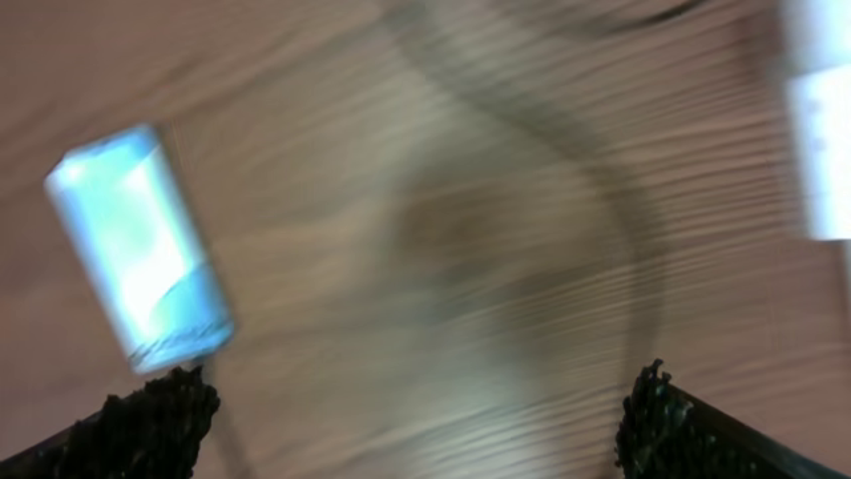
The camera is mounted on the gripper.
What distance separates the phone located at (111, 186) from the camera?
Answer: Looks like 29.4 centimetres.
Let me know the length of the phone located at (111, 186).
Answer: Estimated 16.5 centimetres.
